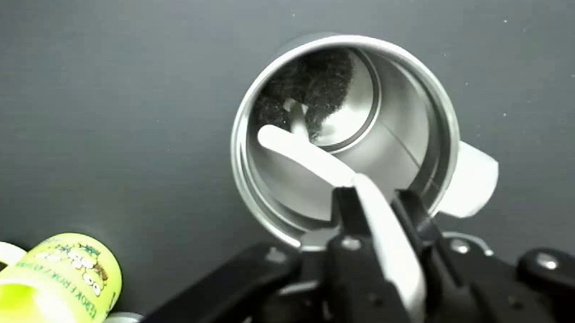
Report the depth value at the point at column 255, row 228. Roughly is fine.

~45 cm.

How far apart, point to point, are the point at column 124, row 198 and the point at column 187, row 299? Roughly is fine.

~36 cm.

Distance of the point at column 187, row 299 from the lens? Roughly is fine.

~10 cm.

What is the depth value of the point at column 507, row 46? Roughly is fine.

~41 cm.

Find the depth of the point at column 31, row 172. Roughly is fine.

~44 cm.

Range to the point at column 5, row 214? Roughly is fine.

~45 cm.

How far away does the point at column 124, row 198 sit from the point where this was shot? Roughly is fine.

~45 cm.

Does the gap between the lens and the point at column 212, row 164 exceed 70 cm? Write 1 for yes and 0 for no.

0

